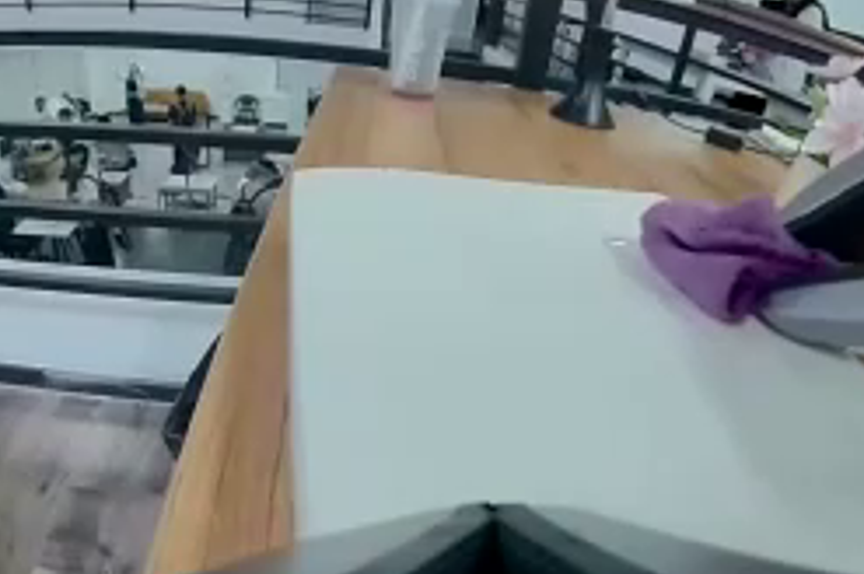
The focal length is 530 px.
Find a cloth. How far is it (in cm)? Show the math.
Position in the image: (725, 257)
Edges: (690, 296), (774, 206)
Size in the image = sqrt((774 - 690)^2 + (296 - 206)^2) = 123 px
Real size ≈ 5.3 cm
Distance from the camera = focal length * real size / size in the image = 530 * 5.3 / 123 = 22.8 cm
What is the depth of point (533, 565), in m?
0.087
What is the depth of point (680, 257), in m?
0.232
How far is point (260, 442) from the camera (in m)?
0.197
